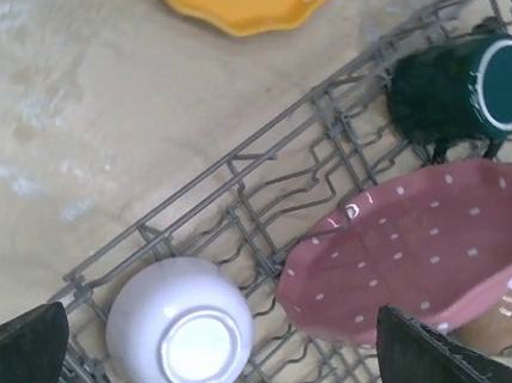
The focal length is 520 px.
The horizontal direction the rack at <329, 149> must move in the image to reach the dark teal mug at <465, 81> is right.
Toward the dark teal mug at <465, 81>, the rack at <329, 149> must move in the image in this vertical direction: up.
